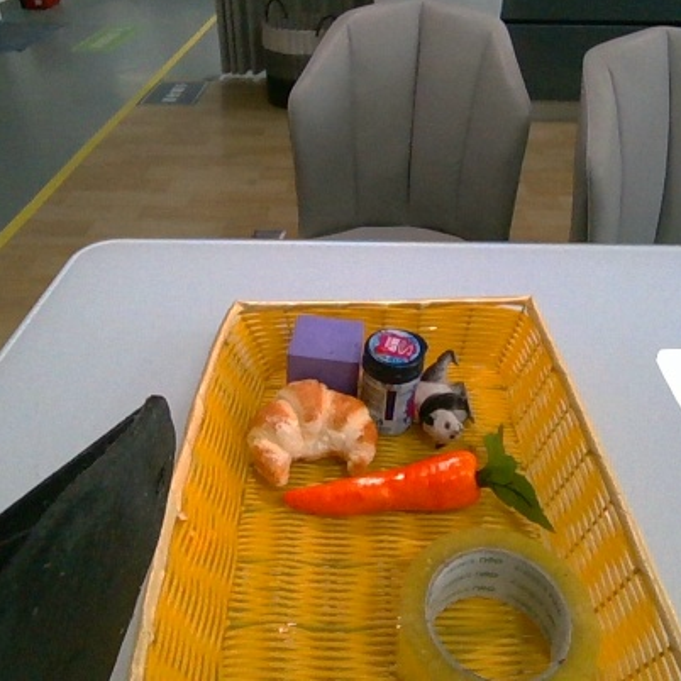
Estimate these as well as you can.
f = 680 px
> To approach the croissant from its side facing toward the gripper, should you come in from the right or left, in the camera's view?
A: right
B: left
A
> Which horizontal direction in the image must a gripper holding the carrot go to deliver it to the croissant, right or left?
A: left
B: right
A
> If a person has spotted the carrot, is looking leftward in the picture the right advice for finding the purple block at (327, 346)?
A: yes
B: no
A
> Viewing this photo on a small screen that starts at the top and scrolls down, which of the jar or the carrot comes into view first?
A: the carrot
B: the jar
B
